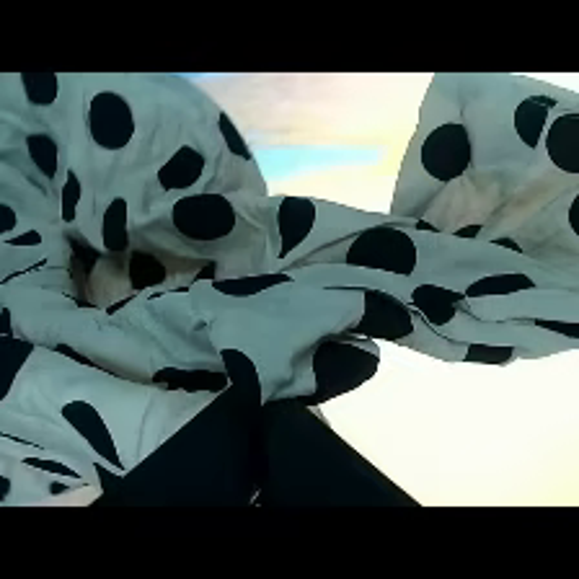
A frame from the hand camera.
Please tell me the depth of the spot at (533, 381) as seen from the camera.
Roughly 10.7 inches.

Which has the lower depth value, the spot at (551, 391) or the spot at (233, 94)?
The spot at (551, 391) is closer to the camera.

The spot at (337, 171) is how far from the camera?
Around 12.0 inches.

